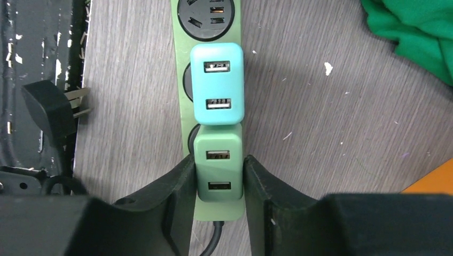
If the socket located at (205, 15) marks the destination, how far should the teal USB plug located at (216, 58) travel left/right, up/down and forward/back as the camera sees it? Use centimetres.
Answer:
Left: 0.8 cm, up: 3.7 cm and forward: 3.2 cm
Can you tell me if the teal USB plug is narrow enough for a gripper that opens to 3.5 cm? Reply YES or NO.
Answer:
YES
